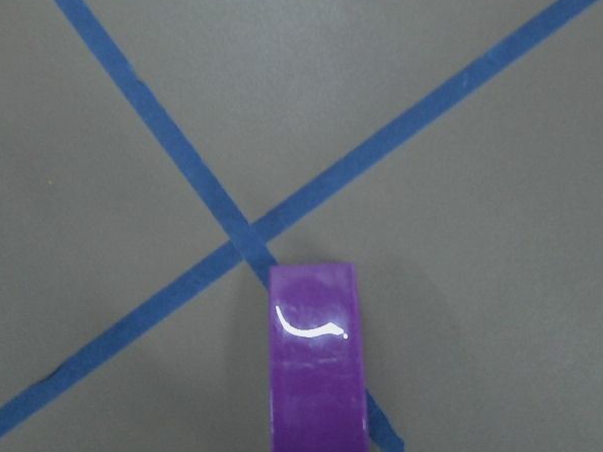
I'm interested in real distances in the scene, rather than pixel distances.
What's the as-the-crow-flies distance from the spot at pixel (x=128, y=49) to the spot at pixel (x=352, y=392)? 7 in
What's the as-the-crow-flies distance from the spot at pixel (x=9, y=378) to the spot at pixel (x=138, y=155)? 5 in
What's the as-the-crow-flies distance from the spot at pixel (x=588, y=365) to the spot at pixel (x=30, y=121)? 11 in
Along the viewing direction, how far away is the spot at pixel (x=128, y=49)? 9 in
